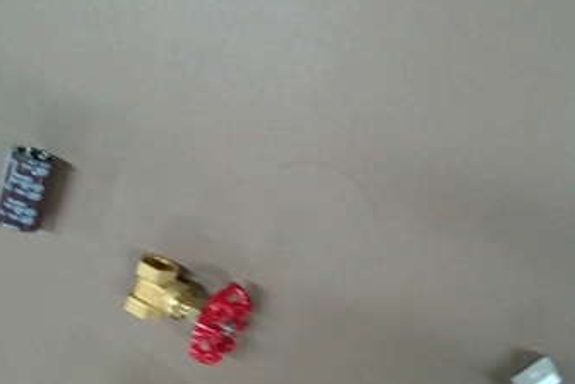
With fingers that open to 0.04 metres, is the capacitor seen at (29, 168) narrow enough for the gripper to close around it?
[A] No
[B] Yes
B
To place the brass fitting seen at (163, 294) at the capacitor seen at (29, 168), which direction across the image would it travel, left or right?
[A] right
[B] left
B
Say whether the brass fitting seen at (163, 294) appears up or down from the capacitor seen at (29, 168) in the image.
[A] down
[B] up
A
